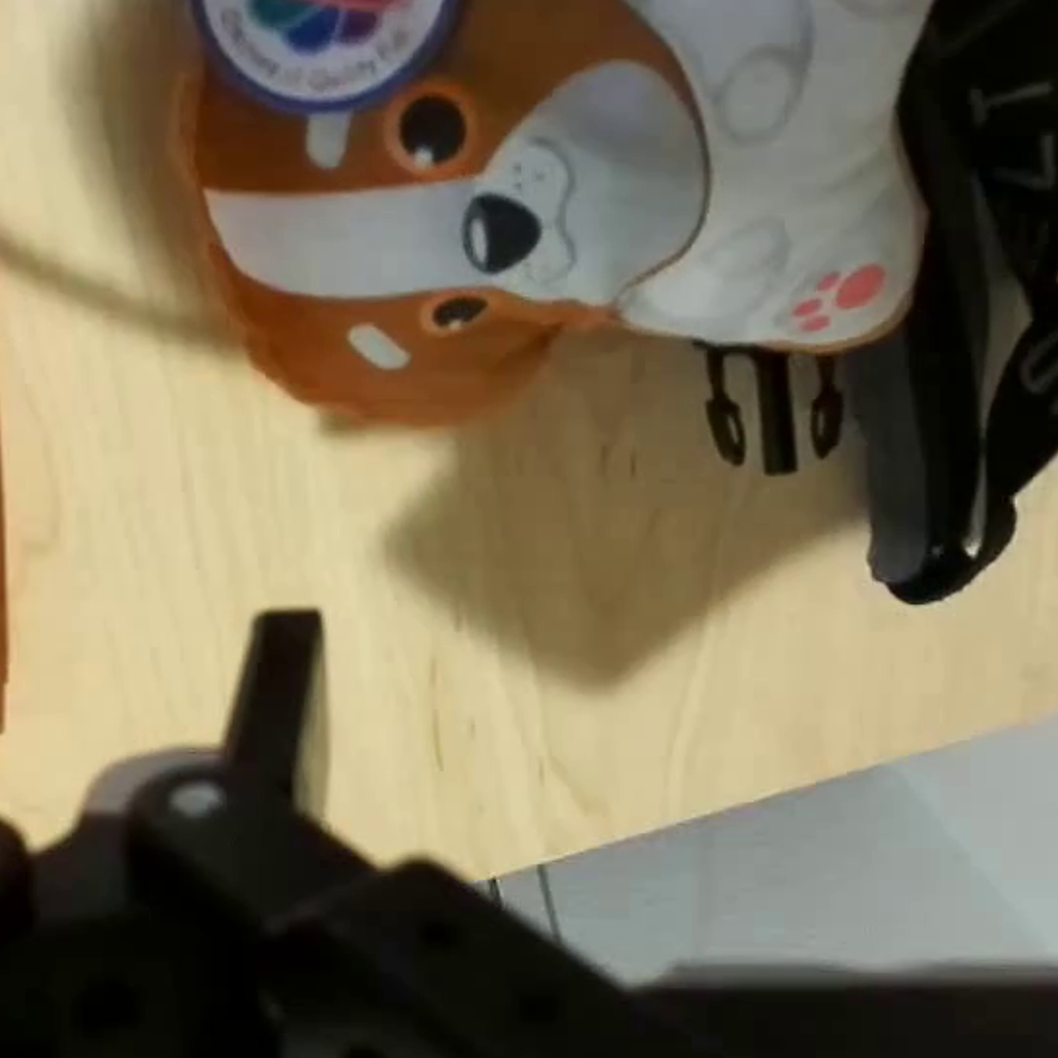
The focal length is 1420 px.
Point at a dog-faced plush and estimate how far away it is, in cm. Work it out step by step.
Position in the image: (628, 167)
Opposite edges: (186, 124), (894, 124)
Apparent size = 894 - 186 = 708 px
True size ~ 11.2 cm
Depth = focal length * true size / apparent size = 1420 * 11.2 / 708 = 22.5 cm
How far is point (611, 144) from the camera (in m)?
0.205
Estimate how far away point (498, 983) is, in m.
0.087
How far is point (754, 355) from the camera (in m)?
0.305
